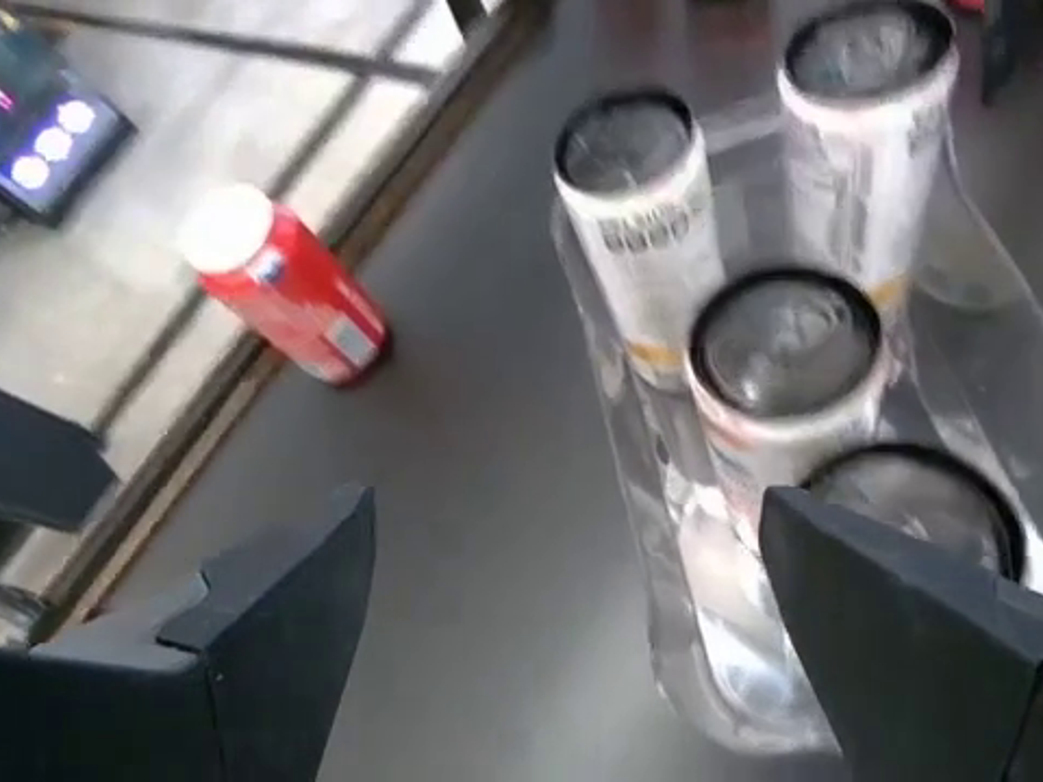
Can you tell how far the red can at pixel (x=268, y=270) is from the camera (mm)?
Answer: Around 376 mm.
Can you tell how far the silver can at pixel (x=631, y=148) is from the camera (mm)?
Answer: Around 263 mm.
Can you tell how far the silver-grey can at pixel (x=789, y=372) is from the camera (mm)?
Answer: Around 204 mm.
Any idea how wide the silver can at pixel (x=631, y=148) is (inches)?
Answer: 2.1 in or so.
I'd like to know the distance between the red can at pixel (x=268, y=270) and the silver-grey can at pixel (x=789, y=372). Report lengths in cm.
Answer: About 27.8 cm apart.
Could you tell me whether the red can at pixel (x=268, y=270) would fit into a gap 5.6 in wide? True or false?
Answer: true
